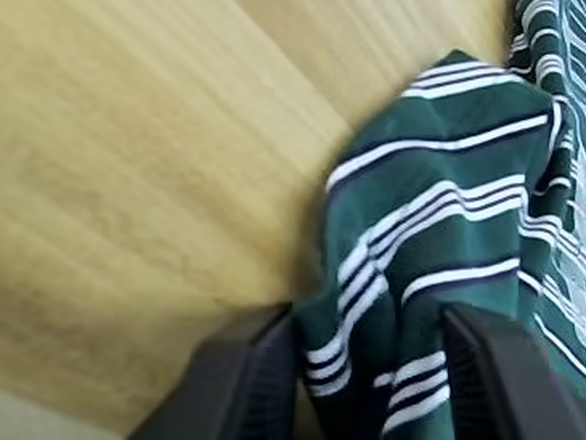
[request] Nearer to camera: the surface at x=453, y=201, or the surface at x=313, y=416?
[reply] the surface at x=313, y=416
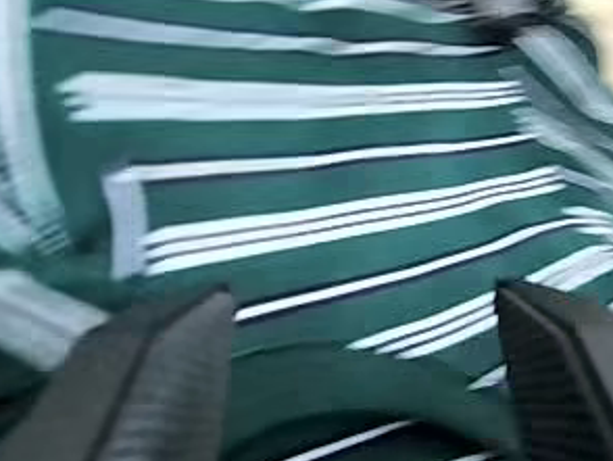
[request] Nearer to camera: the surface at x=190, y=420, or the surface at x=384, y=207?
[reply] the surface at x=190, y=420
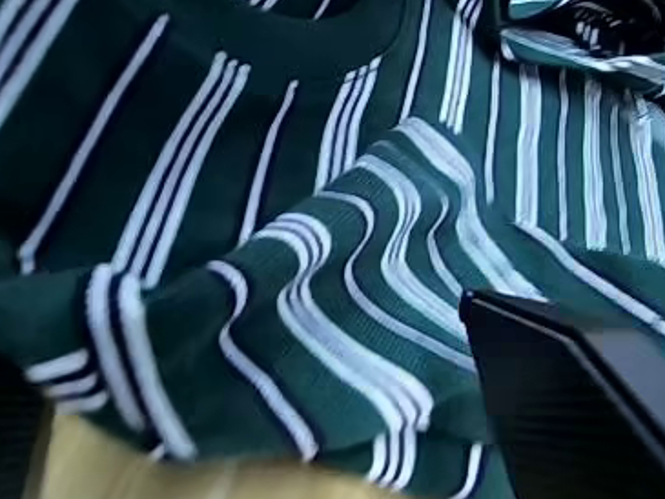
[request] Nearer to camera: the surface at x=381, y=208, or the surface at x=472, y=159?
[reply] the surface at x=381, y=208
